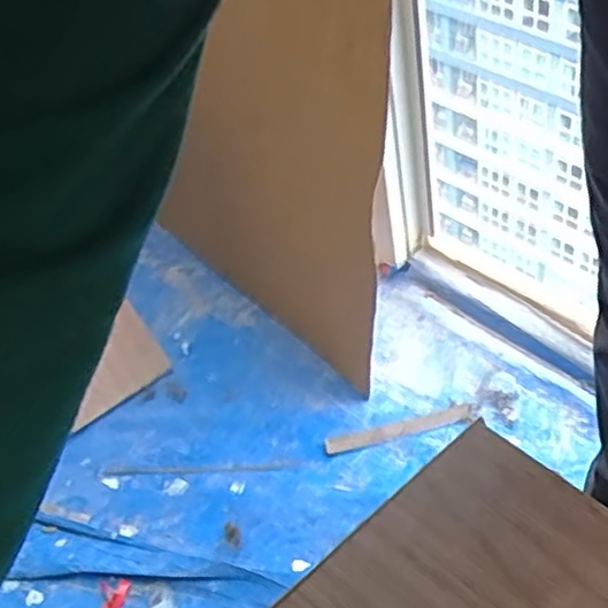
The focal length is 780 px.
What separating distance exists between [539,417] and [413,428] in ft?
0.64

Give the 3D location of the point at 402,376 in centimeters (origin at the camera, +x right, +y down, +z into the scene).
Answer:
(16.1, 11.8, 124.3)

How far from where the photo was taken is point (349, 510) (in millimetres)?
1087

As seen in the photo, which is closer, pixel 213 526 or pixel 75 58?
pixel 75 58

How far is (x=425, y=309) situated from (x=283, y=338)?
0.814ft

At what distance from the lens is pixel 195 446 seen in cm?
119.1

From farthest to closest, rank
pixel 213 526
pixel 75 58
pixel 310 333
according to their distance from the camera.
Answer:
pixel 310 333
pixel 213 526
pixel 75 58

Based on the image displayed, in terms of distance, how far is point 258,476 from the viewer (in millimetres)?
1156

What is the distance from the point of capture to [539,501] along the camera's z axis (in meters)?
0.36

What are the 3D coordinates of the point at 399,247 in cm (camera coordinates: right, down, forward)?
(16.7, -9.3, 135.1)

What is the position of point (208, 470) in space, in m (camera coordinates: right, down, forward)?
(-0.143, 0.255, 1.182)

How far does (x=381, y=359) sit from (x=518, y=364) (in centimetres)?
22.3

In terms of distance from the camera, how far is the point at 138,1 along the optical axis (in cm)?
25.1

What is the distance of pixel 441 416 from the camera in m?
1.18

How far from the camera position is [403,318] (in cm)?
132.5

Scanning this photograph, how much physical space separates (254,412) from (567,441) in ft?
1.59

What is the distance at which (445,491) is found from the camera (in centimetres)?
36.6

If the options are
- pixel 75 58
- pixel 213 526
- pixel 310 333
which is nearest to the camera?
pixel 75 58

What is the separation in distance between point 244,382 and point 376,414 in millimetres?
222

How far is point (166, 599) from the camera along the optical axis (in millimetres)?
1045

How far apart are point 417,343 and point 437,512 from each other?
0.94 meters
